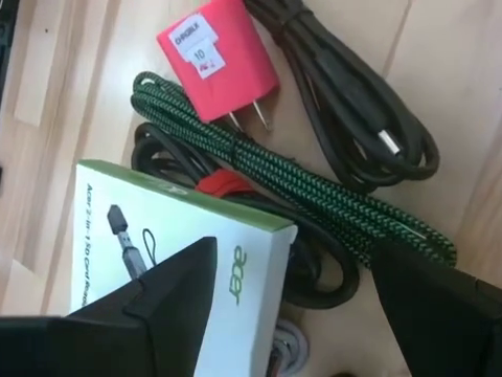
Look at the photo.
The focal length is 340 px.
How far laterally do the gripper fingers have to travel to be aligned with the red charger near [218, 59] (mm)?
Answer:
left by 28
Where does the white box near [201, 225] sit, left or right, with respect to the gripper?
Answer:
left
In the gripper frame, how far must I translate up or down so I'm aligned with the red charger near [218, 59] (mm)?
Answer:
up by 57
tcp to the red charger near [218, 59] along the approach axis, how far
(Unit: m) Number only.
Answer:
0.042
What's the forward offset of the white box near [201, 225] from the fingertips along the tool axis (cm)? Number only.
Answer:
1.4
